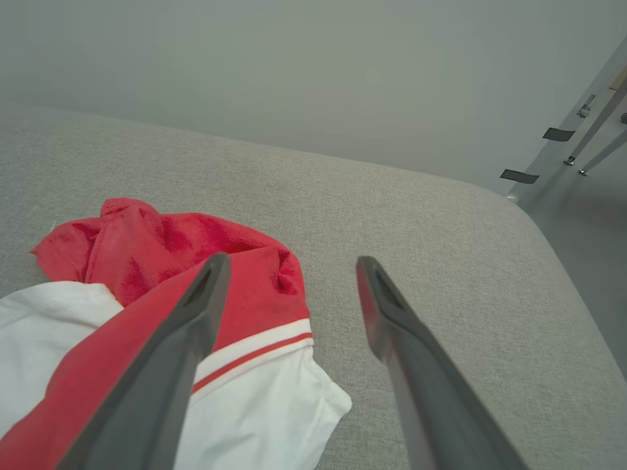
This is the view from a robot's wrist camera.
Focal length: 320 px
Is it pixel (588, 396) or pixel (547, 100) that's closer to the camera?
(A) pixel (588, 396)
(B) pixel (547, 100)
A
Quick one: pixel (439, 393) or pixel (349, 285), which is farther out from the camera?
(A) pixel (349, 285)
(B) pixel (439, 393)
A
pixel (529, 40) further than 1100 millimetres from cam
(A) Yes
(B) No
B
